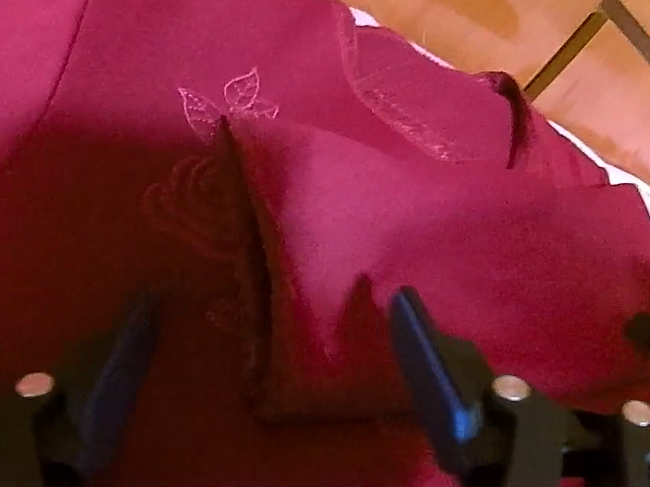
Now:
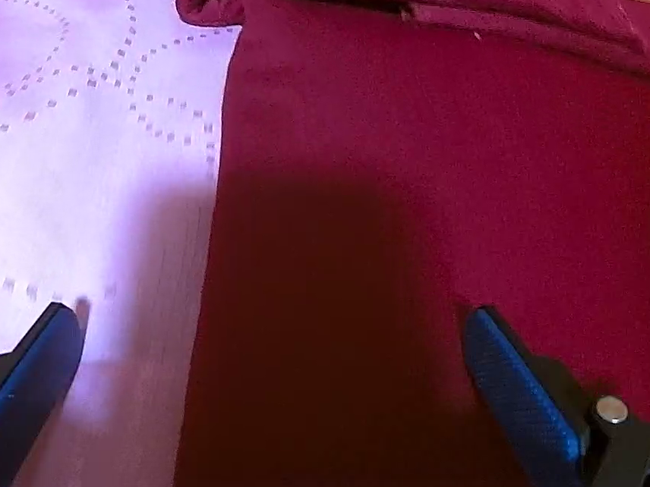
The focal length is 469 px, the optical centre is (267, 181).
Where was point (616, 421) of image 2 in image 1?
on the gripper
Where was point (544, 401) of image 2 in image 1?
on the gripper
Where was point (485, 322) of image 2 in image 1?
on the gripper
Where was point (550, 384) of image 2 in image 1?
on the gripper
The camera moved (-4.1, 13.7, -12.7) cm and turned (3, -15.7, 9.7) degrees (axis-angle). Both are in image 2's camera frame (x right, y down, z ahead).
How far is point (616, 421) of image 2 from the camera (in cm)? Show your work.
In image 1: it moves with the camera, so can't triangulate
Depth ≈ 5.7 cm
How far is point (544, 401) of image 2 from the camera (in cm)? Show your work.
In image 1: it moves with the camera, so can't triangulate
Depth ≈ 6.9 cm
